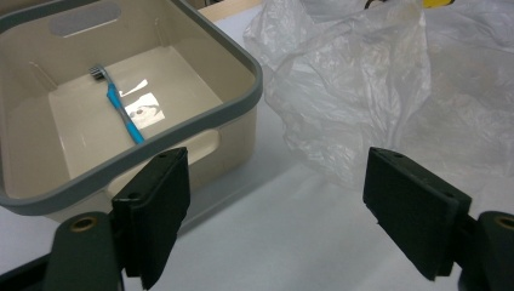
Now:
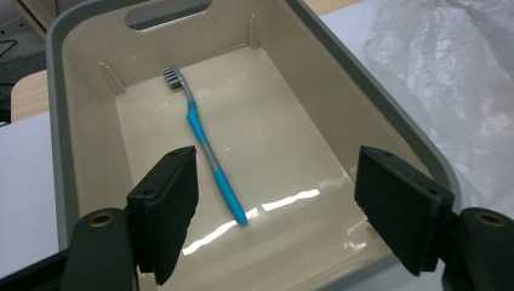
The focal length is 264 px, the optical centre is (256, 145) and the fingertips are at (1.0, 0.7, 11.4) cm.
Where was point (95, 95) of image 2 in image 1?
[29, 91]
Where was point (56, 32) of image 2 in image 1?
out of view
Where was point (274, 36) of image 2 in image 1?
[180, 37]
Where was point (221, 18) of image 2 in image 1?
[132, 24]
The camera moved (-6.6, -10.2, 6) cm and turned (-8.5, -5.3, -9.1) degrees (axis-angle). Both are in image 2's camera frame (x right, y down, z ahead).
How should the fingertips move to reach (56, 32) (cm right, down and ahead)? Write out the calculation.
Match in image 1: out of view, so can't triangulate
Depth by eye ≈ 20.4 cm
Right of the camera ≈ -15.7 cm
Down from the camera ≈ -8.9 cm
From the fingertips = (right, down, depth) - fingertips = (-15.7, -8.9, 20.4) - (1.0, 0.7, 11.4) = (-16.7, -9.6, 9.0) cm
Would the fingertips close on that exact spot? no
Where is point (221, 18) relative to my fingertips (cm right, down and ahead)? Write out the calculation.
Match in image 1: (132, 24)
Lens distortion: small
With the camera's turn undone = (132, 24) rotated by (8.5, 5.3, 9.1) degrees = (176, -39)
Parallax in y = -39 - 18 = -57 px
Pixels from centre = -39 - 145 = -184 px
Depth = (focal length × move down - pixels from centre × move ahead) / parallax = (264 × (-10.2) - (-184) × 6) / (-57) = (-2692.8 - (-1104)) / (-57) = -1588.8 / (-57) = 27.9 cm
Right of the camera = (x - centre x) × depth / focal length = (221 - 256) × 27.9 / 264 = -3.7 cm
Down from the camera = (y - centre y) × depth / focal length = (18 - 145) × 27.9 / 264 = -13.4 cm
From the fingertips = (right, down, depth) - fingertips = (-3.7, -13.4, 27.9) - (1.0, 0.7, 11.4) = (-4.7, -14.1, 16.5) cm
Would the fingertips close on that exact spot? no
